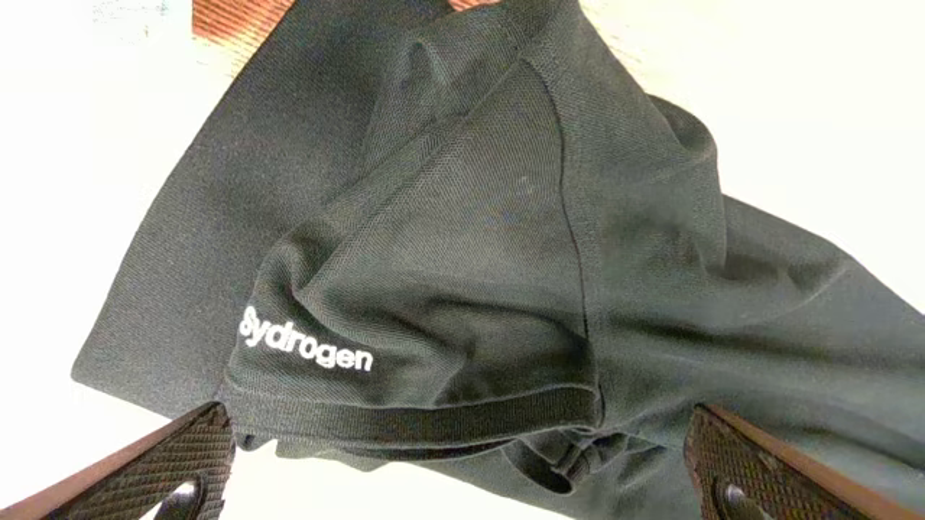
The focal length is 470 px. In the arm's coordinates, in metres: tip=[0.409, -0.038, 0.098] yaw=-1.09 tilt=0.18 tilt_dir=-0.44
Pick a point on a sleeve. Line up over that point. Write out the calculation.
Sleeve: pixel (432, 289)
Spot straight below the gripper: (425, 263)
Gap right in the image ≈ 0.003 m
Gap up in the image ≈ -0.013 m
Image right, in the arm's axes = (cos(yaw), sin(yaw)) = (cos(-1.09), sin(-1.09)) = (0.462, -0.887)
Image up, in the arm's axes = (-sin(yaw), cos(yaw)) = (0.887, 0.462)
Move = gap right × image right + gap up × image up = 0.003 × (0.462, -0.887) + (-0.013) × (0.887, 0.462) = (-0.010, -0.009) m
New position = tip + move = (0.409, -0.038) + (-0.010, -0.009) = (0.399, -0.047) m
Length of the move = √((-0.010)² + (-0.009)²) = 0.013 m
Lined up before moving (within 0.02 m)? 0.013 < 0.02, so yes
